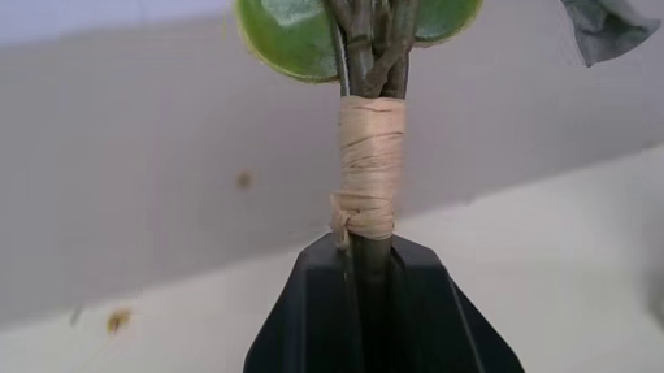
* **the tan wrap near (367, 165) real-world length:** 23 millimetres
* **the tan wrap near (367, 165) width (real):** 10 millimetres
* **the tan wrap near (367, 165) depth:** 85 millimetres
